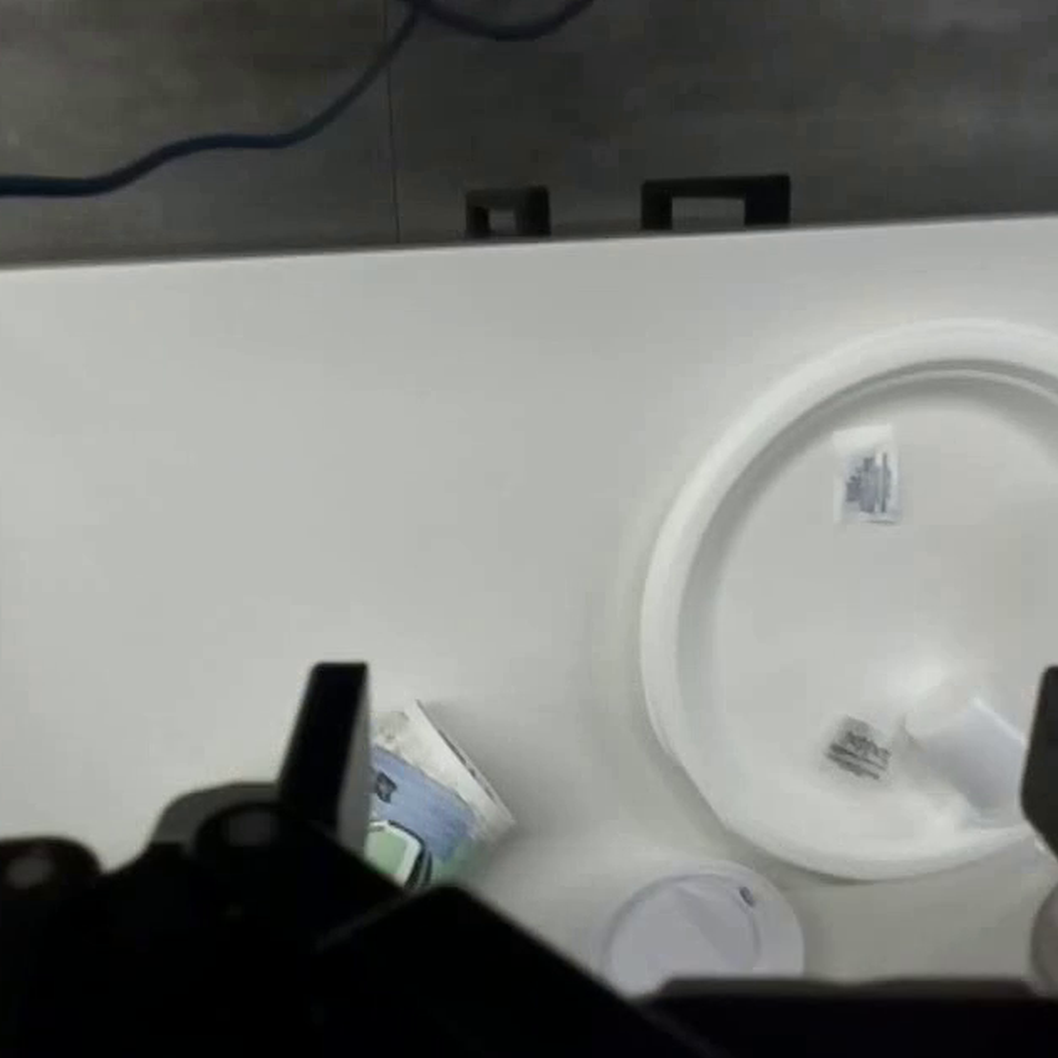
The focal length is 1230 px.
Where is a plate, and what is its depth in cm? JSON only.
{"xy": [978, 549], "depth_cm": 48.7}
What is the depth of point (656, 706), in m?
0.469
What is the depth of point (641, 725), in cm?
49.2
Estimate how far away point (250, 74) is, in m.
1.187
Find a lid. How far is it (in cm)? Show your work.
Pixel: (701, 933)
Endpoints: (604, 938), (799, 917)
Size in pixels = √((799 − 604)² + (938 − 917)²) = 196 px
True size ≈ 8.0 cm
Depth = focal length × true size / size in pixels = 1230 × 8.0 / 196 = 50.2 cm
